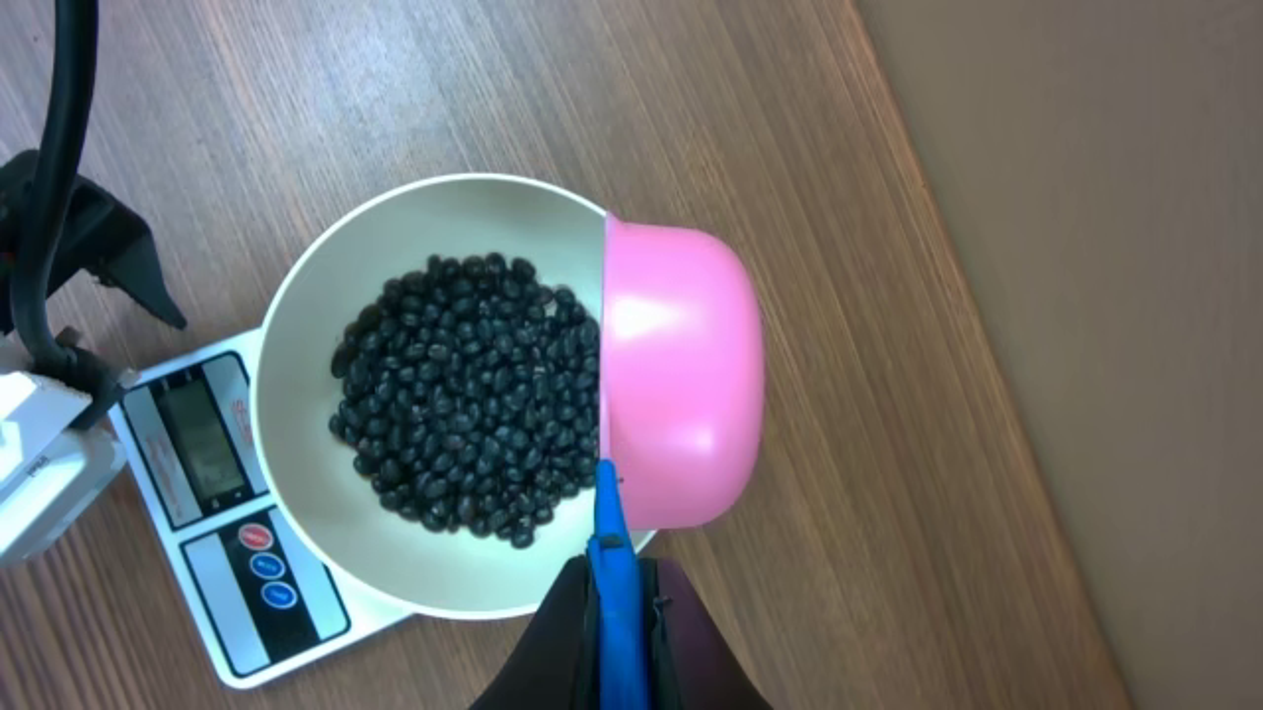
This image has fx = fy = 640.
> If this photo were rotated 180 degrees, would the red button near (x=251, y=533) end up right of centre? Answer in JSON.
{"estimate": "yes"}
> To set a cup down as far from the red button near (x=251, y=533) as possible, which side of the image should it go on, left or right? Answer in JSON.
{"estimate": "right"}
> To hold on to the display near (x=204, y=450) for as long as possible while panning, which way should the camera go, left or right? Answer in JSON.
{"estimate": "left"}
> Rotate the picture 90 degrees clockwise: which edge, bottom or top, is the display now closer to? Answer in JSON.
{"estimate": "top"}
